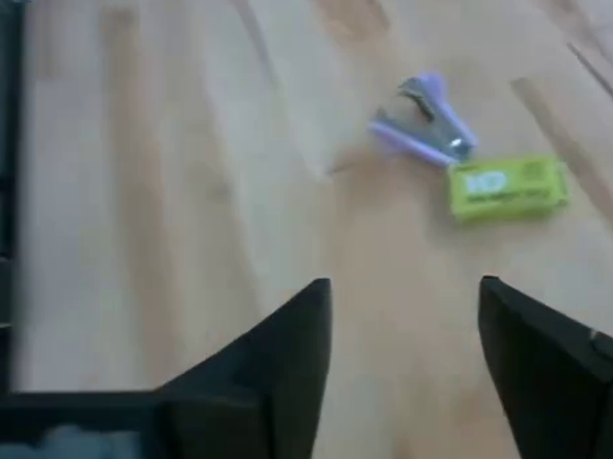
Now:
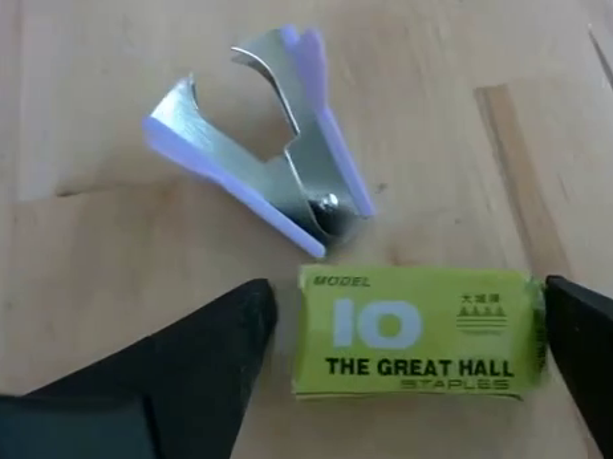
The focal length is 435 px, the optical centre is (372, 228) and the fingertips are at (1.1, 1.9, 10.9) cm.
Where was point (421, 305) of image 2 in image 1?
[505, 171]
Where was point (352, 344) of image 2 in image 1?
[476, 191]
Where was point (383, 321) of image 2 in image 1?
[489, 180]
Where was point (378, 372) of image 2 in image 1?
[490, 200]
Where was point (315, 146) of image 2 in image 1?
[443, 120]
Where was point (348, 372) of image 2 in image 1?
[477, 202]
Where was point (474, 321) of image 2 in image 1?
[530, 174]
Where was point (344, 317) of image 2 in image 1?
[470, 182]
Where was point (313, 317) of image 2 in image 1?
[456, 184]
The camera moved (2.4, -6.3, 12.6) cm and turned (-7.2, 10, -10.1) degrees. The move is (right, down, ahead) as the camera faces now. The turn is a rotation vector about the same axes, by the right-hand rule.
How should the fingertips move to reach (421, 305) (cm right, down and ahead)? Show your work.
Match in image 1: (505, 171)
Lens distortion: small
With the camera's turn undone = (505, 171) rotated by (7.2, -10, 10.1) degrees = (440, 135)
Parallax in y = 135 − 305 = -170 px
Pixels from centre = 135 − 228 = -93 px
Depth = (focal length × move down − pixels from centre × move ahead) / parallax = (435 × (-6.3) − (-93) × 12.6) / (-170) = (-2740.5 − (-1171.8)) / (-170) = -1568.7 / (-170) = 9.2 cm
Right of the camera = (x − centre x) × depth / focal length = (421 − 372) × 9.2 / 435 = 1.0 cm
Down from the camera = (y − centre y) × depth / focal length = (305 − 228) × 9.2 / 435 = 1.6 cm
Offset = (right, down, depth) − fingertips = (1.0, 1.6, 9.2) − (1.1, 1.9, 10.9) = (-0.1, -0.3, -1.7) cm
Is that point where the fingertips would close? yes
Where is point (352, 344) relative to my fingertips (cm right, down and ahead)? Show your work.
Match in image 1: (476, 191)
Lens distortion: small
With the camera's turn undone = (476, 191) rotated by (7.2, -10, 10.1) degrees = (409, 149)
Parallax in y = 149 − 344 = -195 px
Pixels from centre = 149 − 228 = -79 px
Depth = (focal length × move down − pixels from centre × move ahead) / parallax = (435 × (-6.3) − (-79) × 12.6) / (-195) = (-2740.5 − (-995.4)) / (-195) = -1745.1 / (-195) = 8.9 cm
Right of the camera = (x − centre x) × depth / focal length = (352 − 372) × 8.9 / 435 = -0.4 cm
Down from the camera = (y − centre y) × depth / focal length = (344 − 228) × 8.9 / 435 = 2.4 cm
Offset = (right, down, depth) − fingertips = (-0.4, 2.4, 8.9) − (1.1, 1.9, 10.9) = (-1.5, 0.5, -2.0) cm
Is that point where the fingertips would close? yes
